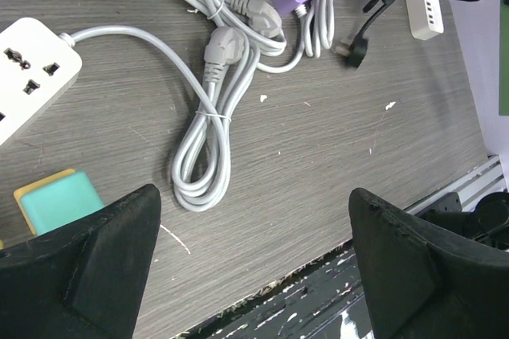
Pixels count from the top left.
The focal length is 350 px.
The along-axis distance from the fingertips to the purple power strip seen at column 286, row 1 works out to 304 mm.
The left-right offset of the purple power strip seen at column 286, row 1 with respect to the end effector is 33 mm right.
